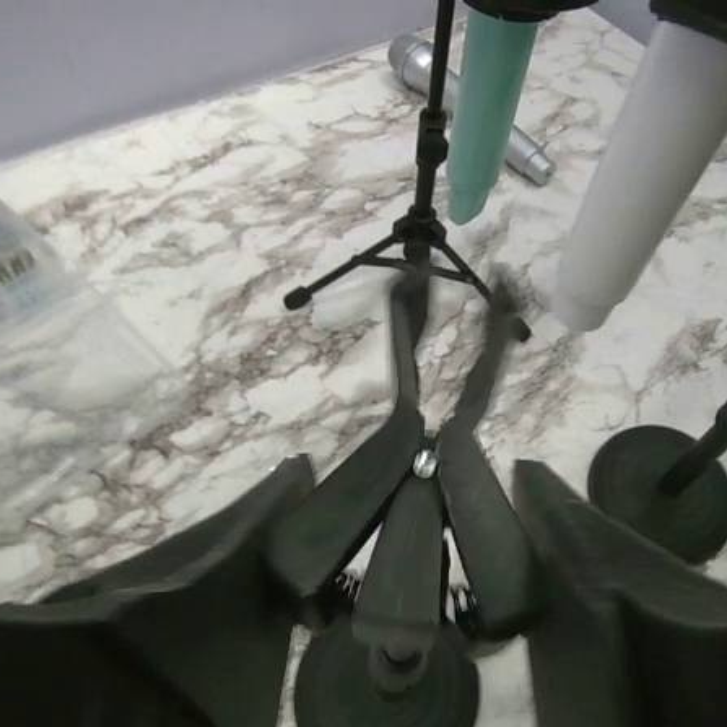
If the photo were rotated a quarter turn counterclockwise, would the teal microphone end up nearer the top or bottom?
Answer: top
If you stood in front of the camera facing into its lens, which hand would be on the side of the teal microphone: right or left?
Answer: left
